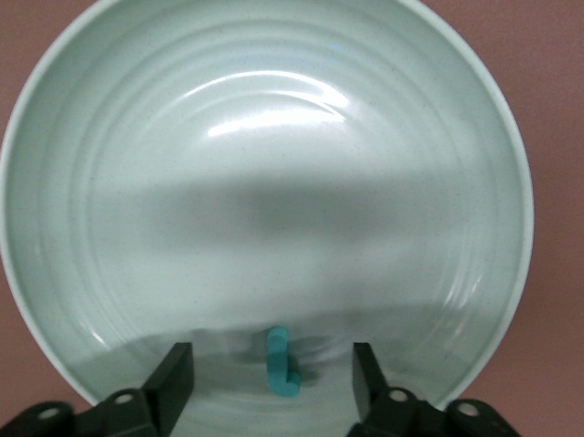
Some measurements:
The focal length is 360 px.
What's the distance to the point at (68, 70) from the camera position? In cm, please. 12.3 centimetres
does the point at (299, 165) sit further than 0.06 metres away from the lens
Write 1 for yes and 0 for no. 1
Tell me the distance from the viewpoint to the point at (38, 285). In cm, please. 14.0 centimetres
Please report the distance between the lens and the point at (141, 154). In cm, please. 14.6 centimetres
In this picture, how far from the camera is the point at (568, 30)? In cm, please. 13.8 centimetres
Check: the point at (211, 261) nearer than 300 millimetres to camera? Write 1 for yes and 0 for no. 1
